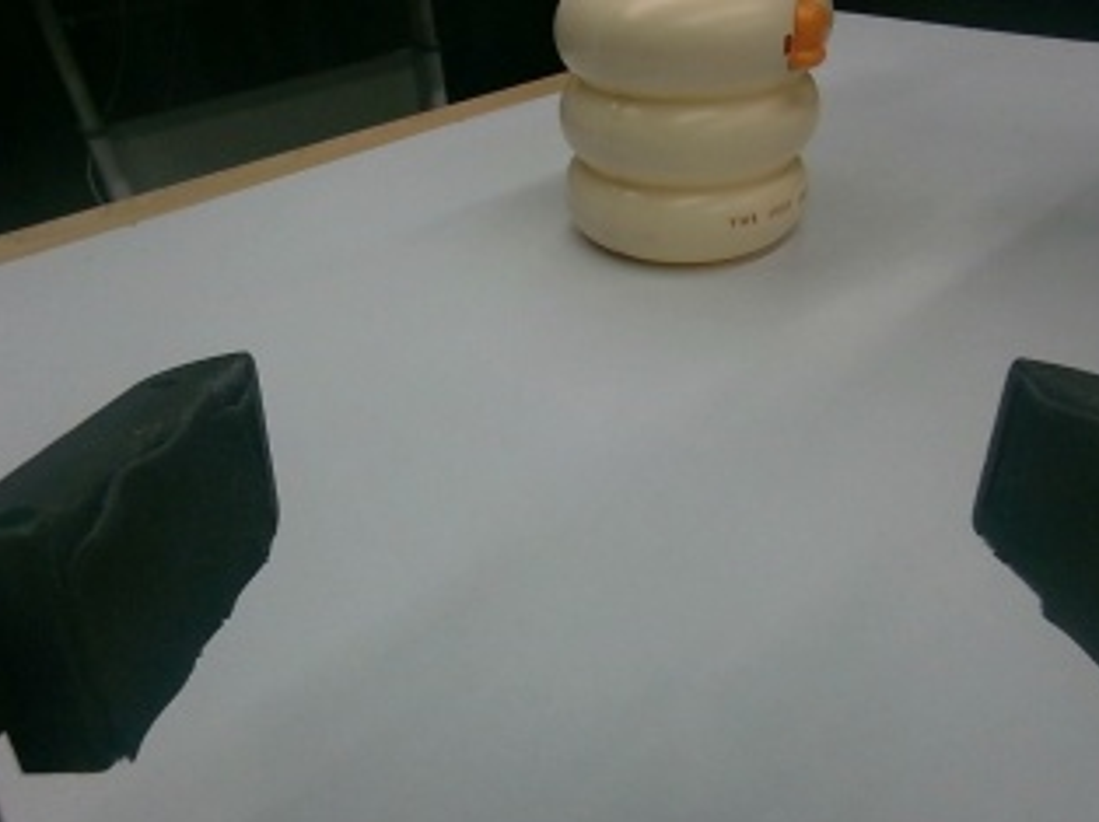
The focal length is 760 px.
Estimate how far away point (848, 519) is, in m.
0.20
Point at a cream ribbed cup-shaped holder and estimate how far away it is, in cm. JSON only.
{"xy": [691, 92], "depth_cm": 26.8}
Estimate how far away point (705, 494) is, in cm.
20.9
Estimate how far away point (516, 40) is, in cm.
190.6
